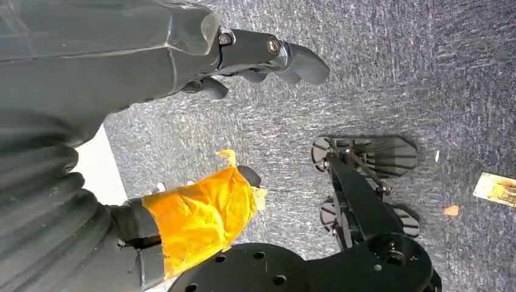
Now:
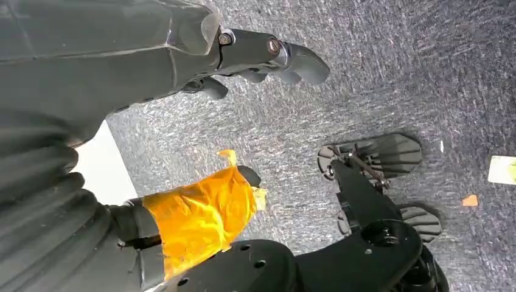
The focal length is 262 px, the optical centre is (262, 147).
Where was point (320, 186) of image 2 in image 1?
[309, 175]
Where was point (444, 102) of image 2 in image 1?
[450, 113]
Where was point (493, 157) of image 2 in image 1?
[483, 174]
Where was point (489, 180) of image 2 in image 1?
[474, 194]
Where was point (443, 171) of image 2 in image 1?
[432, 179]
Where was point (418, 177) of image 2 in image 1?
[407, 182]
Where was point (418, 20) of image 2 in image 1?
[444, 24]
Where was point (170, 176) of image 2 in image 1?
[152, 141]
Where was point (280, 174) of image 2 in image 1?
[270, 158]
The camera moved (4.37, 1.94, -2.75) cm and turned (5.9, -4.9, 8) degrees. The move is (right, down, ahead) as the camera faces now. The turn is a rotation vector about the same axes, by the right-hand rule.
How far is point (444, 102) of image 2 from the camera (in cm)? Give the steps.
Same point in image 1: (450, 113)
Lens distortion: small
Corrected for the turn = (450, 113) rotated by (-5.9, 4.9, -8) degrees = (478, 110)
Disparity in x = 478 - 444 = 34 px
Pixels from centre = 478 - 262 = 216 px
Depth = (focal length * move right - pixels from centre * move ahead) / disparity = (262 * 4.37 - 216 * (-2.75)) / 34 = (1144.94 - (-594)) / 34 = 1738.94 / 34 = 51.1 cm
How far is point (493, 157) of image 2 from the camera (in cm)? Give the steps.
Same point in image 1: (483, 174)
Lens distortion: small
Corrected for the turn = (483, 174) rotated by (-5.9, 4.9, -8) degrees = (531, 169)
Disparity in x = 531 - 493 = 38 px
Pixels from centre = 531 - 262 = 269 px
Depth = (focal length * move right - pixels from centre * move ahead) / disparity = (262 * 4.37 - 269 * (-2.75)) / 38 = (1144.94 - (-739.75)) / 38 = 1884.69 / 38 = 49.6 cm
